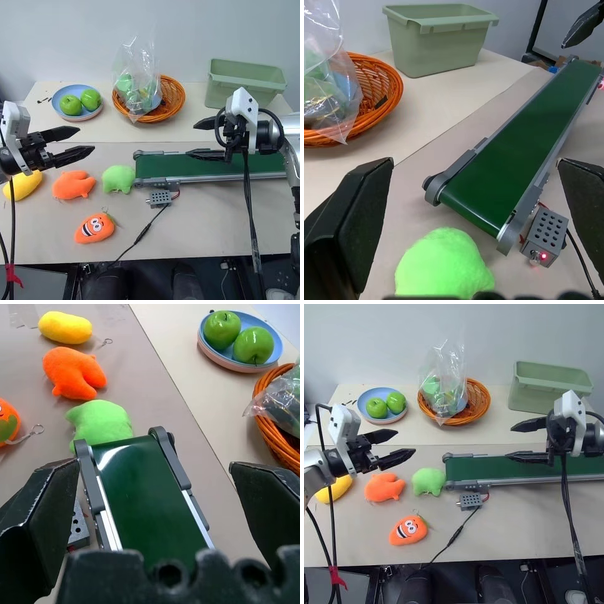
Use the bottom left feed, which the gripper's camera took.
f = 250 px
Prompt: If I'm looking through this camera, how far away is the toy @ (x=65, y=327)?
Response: Somewhere near 43.8 cm.

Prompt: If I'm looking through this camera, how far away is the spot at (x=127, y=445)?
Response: Somewhere near 29.3 cm.

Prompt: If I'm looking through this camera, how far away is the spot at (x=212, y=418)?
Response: Somewhere near 43.1 cm.

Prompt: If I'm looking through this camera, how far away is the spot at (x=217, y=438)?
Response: Somewhere near 40.5 cm.

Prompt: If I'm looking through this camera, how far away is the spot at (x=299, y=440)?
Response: Somewhere near 38.9 cm.

